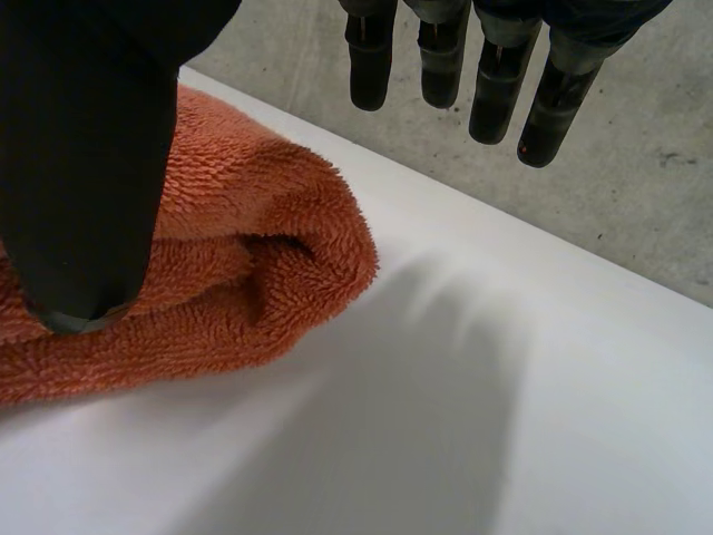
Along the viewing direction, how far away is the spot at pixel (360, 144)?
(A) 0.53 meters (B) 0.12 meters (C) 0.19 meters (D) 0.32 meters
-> (A)
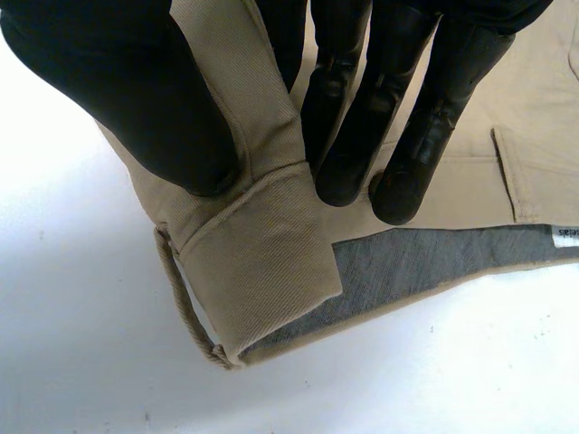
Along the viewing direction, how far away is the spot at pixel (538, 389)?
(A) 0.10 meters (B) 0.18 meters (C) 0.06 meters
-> (B)
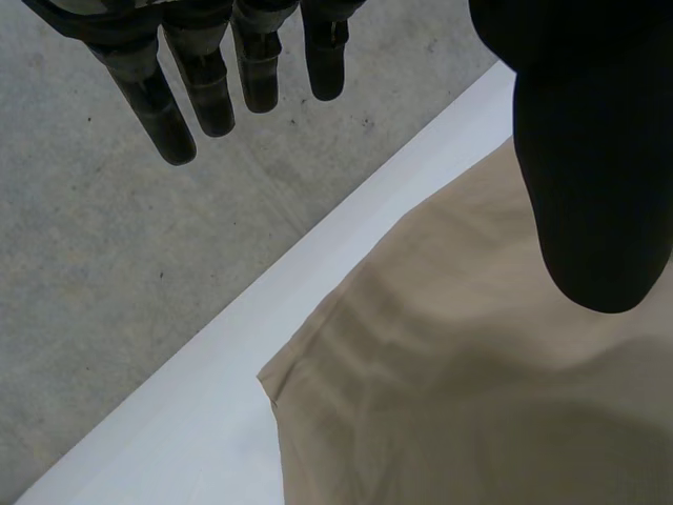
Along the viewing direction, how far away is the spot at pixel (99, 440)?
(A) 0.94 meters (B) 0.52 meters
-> (B)
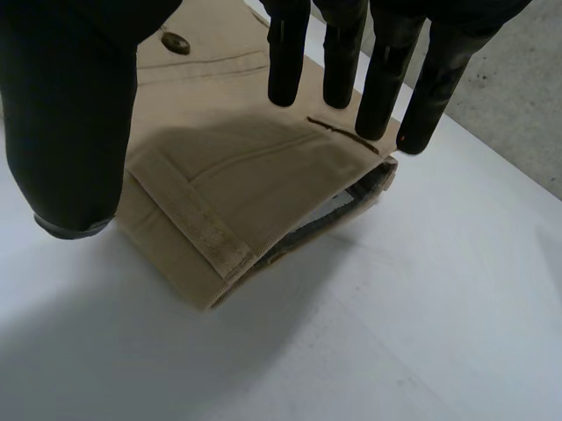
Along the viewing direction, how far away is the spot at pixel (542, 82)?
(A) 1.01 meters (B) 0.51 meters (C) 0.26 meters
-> (B)
